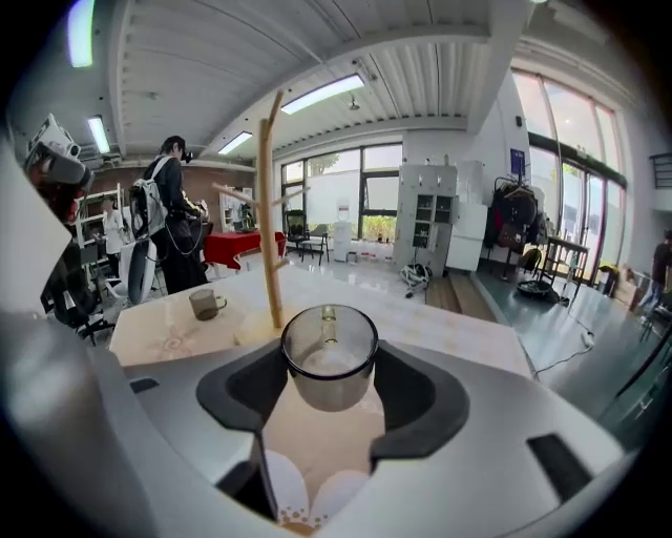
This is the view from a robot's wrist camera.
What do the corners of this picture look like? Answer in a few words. Dark, from the round lens
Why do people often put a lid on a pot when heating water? A lid keeps the heat in, so the water boils faster.
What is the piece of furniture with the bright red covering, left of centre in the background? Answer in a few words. A table
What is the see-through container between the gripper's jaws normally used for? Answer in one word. Drinking
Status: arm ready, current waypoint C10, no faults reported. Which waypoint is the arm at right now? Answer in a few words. Waypoint C10
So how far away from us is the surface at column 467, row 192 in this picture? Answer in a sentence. It's 1.85 meters away.
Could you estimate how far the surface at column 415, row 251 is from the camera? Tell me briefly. Roughly 2.50 meters.
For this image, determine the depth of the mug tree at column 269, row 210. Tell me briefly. 0.21 meters, roughly.
